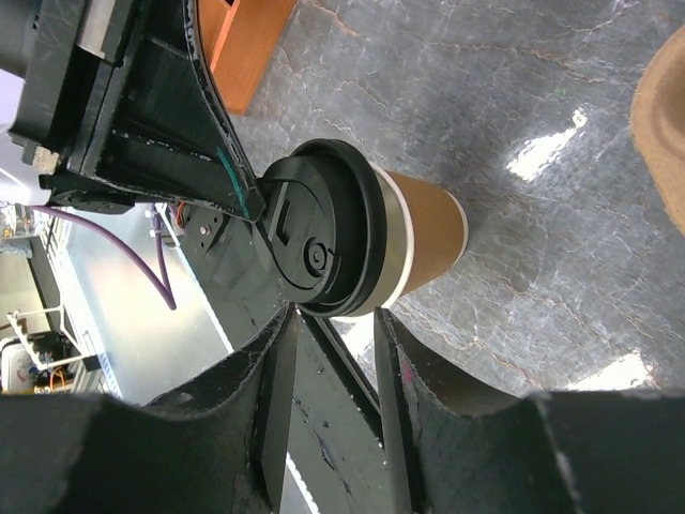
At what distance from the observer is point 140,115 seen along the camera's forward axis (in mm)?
172

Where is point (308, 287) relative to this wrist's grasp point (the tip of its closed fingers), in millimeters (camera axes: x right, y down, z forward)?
(-13, -7, 47)

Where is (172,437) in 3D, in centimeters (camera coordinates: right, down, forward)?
(-1.8, 2.0, 4.6)

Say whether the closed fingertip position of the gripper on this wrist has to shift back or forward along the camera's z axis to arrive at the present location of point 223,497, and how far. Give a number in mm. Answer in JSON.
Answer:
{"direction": "back", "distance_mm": 84}

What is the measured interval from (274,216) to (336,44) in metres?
0.190

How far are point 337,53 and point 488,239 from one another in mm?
190

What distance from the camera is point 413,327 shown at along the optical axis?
0.307 m

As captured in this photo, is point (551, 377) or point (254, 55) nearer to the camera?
point (551, 377)

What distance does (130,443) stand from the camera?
0.039m

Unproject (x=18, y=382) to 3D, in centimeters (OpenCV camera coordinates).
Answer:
(-246.4, 95.5, 316.9)

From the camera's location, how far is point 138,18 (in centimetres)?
14.4

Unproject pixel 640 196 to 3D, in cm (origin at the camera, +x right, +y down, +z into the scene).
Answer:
(15.1, -3.1, 20.9)

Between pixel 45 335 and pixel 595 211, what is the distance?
4203 millimetres

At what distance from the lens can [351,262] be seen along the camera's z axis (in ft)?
0.595

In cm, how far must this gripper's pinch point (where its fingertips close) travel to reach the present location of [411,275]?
6.6

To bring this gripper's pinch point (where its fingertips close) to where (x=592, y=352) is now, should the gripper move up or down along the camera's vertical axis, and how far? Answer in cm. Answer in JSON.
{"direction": "down", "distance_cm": 3.2}

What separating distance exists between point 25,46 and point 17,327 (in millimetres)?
4266

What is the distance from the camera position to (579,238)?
0.752 feet

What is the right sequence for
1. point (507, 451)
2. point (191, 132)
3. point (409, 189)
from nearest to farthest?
point (507, 451)
point (191, 132)
point (409, 189)

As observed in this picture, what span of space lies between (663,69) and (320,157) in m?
0.142

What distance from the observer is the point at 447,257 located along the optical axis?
0.247 metres

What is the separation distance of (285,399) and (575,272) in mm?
190

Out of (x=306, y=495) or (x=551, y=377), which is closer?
(x=551, y=377)

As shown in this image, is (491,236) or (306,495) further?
(306,495)

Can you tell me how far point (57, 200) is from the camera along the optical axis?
1.243ft

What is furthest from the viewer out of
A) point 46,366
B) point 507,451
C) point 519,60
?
point 46,366

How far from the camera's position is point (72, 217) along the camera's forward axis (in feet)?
1.304
